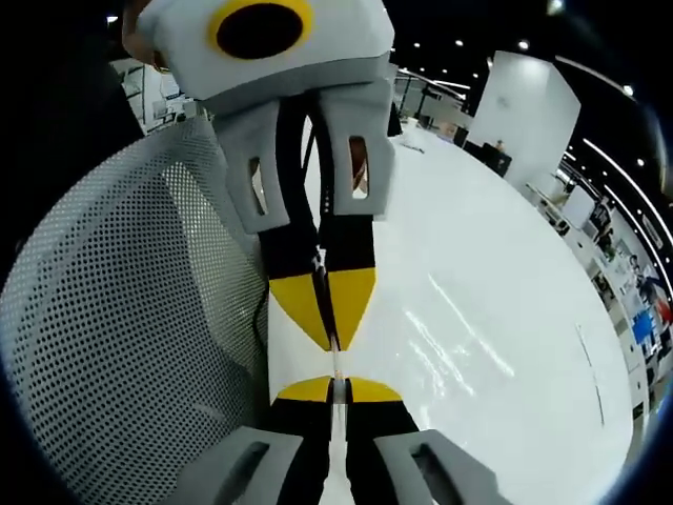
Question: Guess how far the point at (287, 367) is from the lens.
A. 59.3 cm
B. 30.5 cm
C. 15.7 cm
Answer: C

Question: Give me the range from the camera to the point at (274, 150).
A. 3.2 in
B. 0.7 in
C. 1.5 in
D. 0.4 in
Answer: A

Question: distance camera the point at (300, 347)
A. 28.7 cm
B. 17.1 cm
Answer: B

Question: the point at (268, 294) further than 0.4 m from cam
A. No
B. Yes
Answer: A

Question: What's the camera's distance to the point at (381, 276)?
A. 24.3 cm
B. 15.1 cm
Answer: A

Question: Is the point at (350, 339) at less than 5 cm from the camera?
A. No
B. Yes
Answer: A

